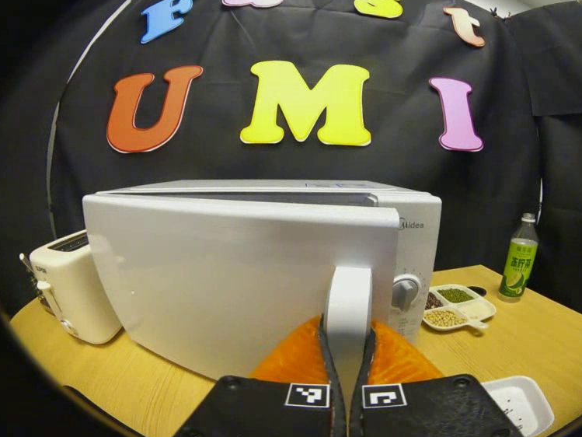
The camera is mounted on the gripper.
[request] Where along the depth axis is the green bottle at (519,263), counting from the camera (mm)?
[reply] about 314 mm
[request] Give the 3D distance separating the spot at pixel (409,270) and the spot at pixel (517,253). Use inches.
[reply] about 12.3 in
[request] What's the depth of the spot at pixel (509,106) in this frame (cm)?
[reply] about 55.8 cm
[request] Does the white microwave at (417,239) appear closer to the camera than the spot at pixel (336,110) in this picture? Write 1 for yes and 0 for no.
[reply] 1
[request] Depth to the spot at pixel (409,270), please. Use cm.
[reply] about 23.0 cm
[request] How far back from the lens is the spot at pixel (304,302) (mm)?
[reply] about 151 mm
